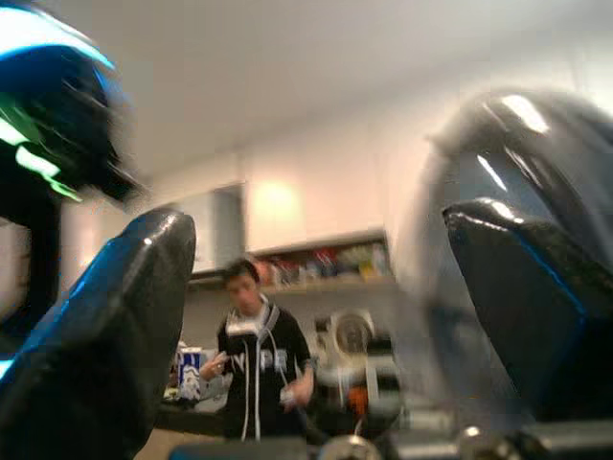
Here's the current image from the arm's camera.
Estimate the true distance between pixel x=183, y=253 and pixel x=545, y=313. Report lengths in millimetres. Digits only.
71

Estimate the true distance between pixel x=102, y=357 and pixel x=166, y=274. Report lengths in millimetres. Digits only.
17

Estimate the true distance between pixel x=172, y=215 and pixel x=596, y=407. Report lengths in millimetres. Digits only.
89

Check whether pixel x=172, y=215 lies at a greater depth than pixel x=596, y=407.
Yes

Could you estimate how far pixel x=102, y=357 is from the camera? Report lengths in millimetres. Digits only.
63

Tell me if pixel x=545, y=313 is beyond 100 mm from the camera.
No

